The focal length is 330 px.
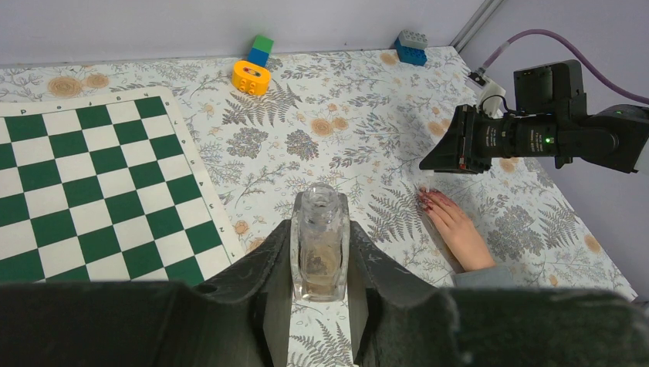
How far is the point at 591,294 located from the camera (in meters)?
0.03

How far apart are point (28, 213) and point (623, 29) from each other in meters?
0.98

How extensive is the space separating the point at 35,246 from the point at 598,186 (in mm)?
975

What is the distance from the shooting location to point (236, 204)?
1.541 feet

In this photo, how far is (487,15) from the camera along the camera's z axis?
0.81m

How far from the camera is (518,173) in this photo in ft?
2.37

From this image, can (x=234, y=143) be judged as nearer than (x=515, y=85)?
No

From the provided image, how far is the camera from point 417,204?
581 mm

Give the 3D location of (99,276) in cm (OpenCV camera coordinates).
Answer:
(-25.5, 10.6, 37.2)

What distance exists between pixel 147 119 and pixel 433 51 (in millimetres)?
690

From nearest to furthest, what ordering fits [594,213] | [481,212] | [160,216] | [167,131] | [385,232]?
[160,216], [167,131], [385,232], [481,212], [594,213]

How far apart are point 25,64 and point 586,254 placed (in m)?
1.03

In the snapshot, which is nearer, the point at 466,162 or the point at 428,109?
the point at 466,162

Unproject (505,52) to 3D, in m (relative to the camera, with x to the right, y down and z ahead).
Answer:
(0.443, -0.321, 0.809)

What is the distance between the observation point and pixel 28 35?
44.6 cm

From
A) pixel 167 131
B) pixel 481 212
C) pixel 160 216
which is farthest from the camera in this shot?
pixel 481 212

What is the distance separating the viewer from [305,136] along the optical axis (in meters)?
0.57

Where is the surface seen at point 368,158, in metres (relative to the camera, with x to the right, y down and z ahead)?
(0.079, -0.045, 0.595)

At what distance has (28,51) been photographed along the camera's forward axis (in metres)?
0.46

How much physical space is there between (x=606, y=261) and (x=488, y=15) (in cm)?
61.7

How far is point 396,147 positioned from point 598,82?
44.1 cm

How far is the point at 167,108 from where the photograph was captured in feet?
1.66

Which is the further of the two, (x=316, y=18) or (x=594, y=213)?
(x=594, y=213)
